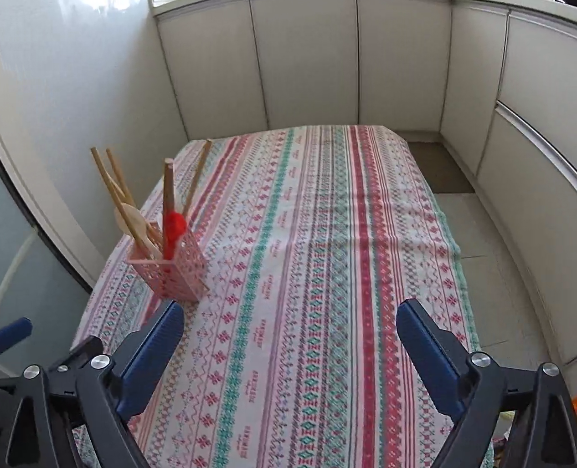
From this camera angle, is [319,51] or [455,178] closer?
[319,51]

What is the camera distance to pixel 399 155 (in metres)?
0.588

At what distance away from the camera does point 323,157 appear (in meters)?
0.610

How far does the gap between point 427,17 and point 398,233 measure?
0.975m

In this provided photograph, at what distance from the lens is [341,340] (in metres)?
0.327

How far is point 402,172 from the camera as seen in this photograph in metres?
0.546

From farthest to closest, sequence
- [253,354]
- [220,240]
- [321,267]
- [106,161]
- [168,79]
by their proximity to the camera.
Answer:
[168,79]
[106,161]
[220,240]
[321,267]
[253,354]

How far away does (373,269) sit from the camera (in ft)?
1.289

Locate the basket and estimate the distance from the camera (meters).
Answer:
[173,271], 0.328 meters

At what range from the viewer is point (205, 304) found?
1.253 feet

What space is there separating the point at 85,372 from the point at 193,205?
0.513m

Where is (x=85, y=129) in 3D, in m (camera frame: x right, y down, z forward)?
(-0.566, -0.286, 0.587)

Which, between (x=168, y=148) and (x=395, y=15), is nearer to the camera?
(x=395, y=15)

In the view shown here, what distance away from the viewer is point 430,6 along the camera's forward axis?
0.710 m

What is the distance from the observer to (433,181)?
1.014 m

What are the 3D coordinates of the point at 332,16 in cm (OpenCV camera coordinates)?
(16.2, -81.9, 81.2)

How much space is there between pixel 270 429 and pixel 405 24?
4.133 ft

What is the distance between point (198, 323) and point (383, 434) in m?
0.278
